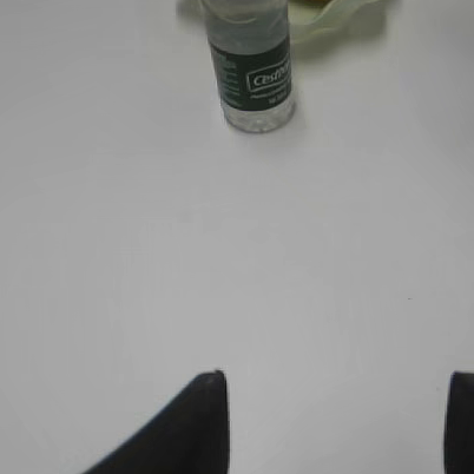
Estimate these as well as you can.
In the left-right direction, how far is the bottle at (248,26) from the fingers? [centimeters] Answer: 5 cm to the left.
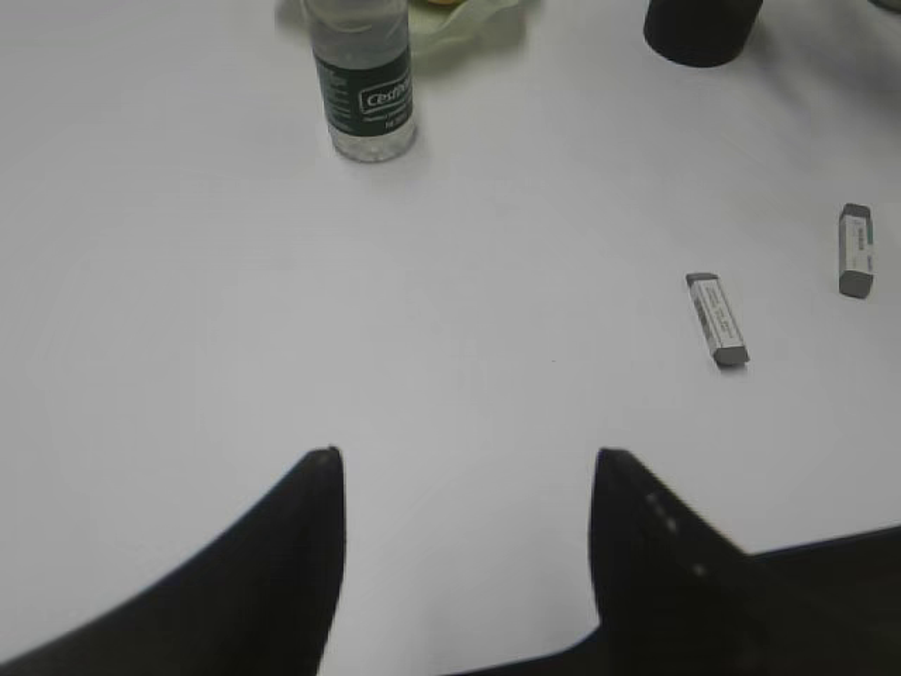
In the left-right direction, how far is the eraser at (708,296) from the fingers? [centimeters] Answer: 14 cm to the right.
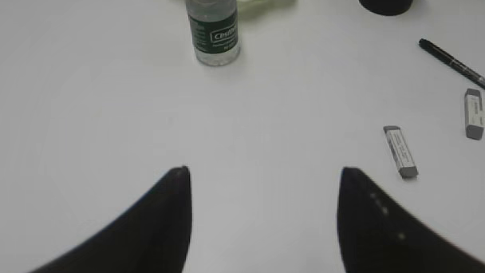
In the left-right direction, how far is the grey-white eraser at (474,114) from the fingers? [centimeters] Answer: 24 cm to the right.
